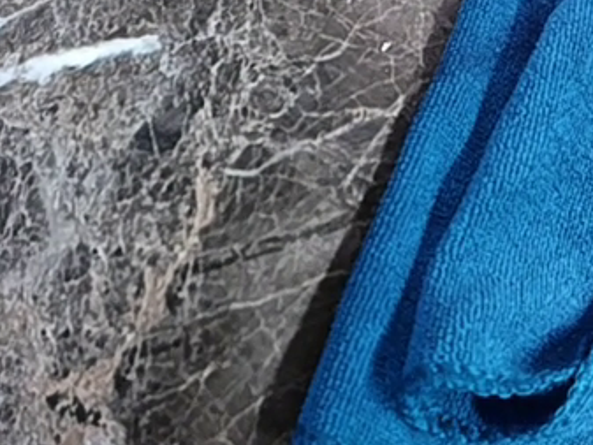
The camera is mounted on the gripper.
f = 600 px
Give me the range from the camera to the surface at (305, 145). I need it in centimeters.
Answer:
~13.1 centimeters.
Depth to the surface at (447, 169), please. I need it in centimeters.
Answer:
~12.6 centimeters.
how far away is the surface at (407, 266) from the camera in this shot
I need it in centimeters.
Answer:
~11.9 centimeters.
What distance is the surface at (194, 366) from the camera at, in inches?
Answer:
~4.6 inches.
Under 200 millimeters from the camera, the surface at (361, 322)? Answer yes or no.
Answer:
Yes.
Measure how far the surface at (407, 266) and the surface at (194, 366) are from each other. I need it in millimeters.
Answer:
~47 millimeters.
